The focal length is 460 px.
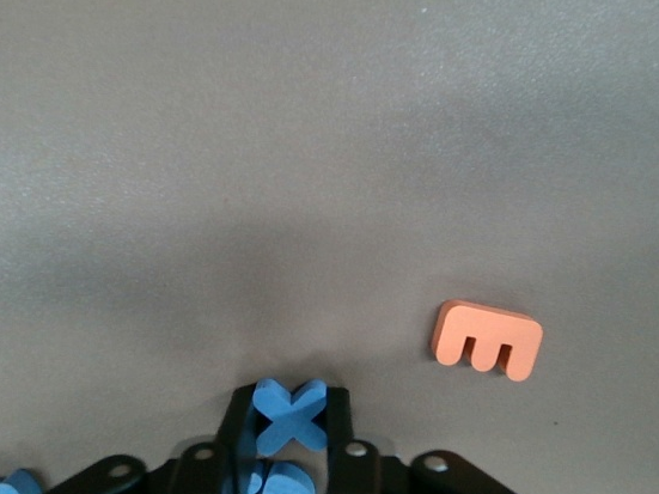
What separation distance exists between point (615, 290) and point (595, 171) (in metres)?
0.039

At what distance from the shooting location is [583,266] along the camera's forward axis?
0.150 metres

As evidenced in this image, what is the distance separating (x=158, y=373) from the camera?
154mm

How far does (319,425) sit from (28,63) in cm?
14.5

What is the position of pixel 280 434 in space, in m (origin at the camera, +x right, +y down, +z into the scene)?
(-0.016, 0.061, 0.149)

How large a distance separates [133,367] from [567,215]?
150 mm

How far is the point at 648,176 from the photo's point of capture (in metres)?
0.146

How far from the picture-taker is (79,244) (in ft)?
0.482

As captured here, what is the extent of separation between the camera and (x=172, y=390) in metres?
0.155

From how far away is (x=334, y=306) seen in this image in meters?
0.151

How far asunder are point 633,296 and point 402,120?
95 millimetres

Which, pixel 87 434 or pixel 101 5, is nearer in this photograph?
pixel 101 5

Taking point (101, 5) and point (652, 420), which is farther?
point (652, 420)

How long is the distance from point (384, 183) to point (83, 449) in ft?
0.451

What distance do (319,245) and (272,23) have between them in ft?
0.225

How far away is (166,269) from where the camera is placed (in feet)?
0.488

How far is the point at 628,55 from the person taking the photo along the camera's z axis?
0.140 metres

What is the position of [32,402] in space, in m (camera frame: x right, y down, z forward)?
(-0.102, 0.053, 0.156)

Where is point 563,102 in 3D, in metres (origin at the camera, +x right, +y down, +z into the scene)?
(0.072, -0.044, 0.142)

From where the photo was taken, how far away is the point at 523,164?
0.145 meters
